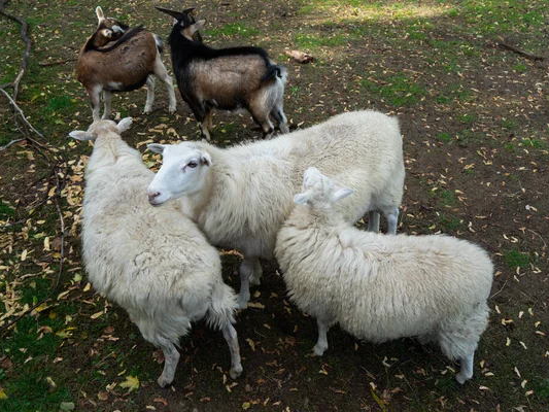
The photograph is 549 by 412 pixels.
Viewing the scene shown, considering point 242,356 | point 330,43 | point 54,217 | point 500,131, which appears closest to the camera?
point 242,356

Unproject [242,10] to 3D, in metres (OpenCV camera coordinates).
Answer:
(-0.87, -5.30, 10.97)

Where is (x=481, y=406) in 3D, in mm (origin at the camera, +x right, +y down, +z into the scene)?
(1811, 1751, 3531)

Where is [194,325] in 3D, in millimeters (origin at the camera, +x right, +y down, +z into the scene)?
(-796, 1190, 4003)

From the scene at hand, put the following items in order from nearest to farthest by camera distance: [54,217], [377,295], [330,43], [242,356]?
[377,295], [242,356], [54,217], [330,43]

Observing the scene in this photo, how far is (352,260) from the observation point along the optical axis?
328cm

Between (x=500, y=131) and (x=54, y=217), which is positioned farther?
(x=500, y=131)

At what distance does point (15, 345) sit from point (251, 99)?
397 centimetres

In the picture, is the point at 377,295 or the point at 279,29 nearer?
the point at 377,295

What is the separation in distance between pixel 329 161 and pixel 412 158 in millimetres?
2897

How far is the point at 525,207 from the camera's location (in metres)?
5.57

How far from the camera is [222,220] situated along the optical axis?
11.9 ft

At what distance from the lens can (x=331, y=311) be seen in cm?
344

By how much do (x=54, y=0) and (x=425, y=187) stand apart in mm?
11149

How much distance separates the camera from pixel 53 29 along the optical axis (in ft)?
31.6

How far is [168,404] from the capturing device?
3.42 metres

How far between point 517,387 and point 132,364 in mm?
3511

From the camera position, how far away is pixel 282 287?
4434 mm

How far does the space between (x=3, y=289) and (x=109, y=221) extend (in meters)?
1.92

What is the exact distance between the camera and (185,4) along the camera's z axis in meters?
11.2

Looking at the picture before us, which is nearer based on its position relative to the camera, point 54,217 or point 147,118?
point 54,217

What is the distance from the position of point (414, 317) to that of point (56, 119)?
6395mm

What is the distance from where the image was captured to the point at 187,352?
12.4ft
